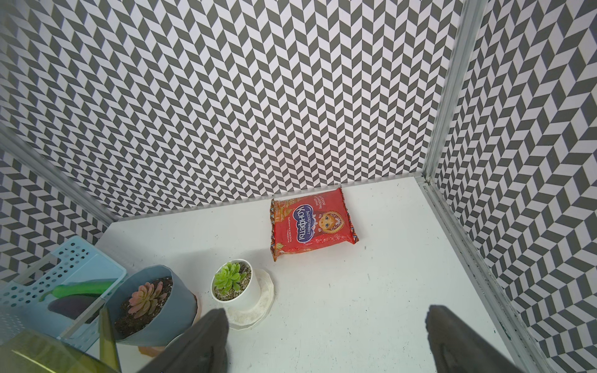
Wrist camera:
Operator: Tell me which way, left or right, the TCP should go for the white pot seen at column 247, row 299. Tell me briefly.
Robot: Should be left.
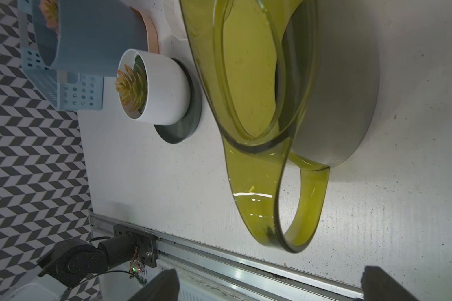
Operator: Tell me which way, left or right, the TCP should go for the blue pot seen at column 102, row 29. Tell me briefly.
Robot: Should be left.
